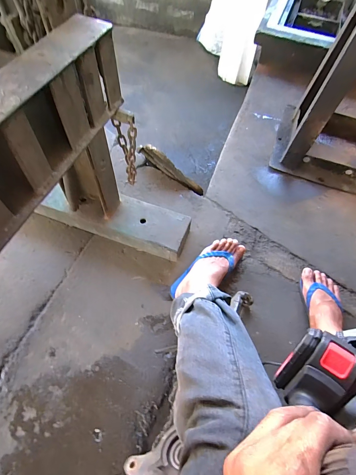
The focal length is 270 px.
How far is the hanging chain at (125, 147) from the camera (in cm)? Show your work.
Edge pixels: (113, 118), (132, 184)
Real span ≈ 14.6 cm
Apparent span = sqrt((132 - 113)^2 + (184 - 118)^2) = 69 px
Depth = focal length * real span / apparent span = 270 * 14.6 / 69 = 57.1 cm
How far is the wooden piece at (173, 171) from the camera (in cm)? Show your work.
Edge pixels: (138, 148), (203, 191)
Real span ≈ 26.7 cm
Apparent span = sqrt((203 - 138)^2 + (191 - 148)^2) = 78 px
Depth = focal length * real span / apparent span = 270 * 26.7 / 78 = 92.4 cm
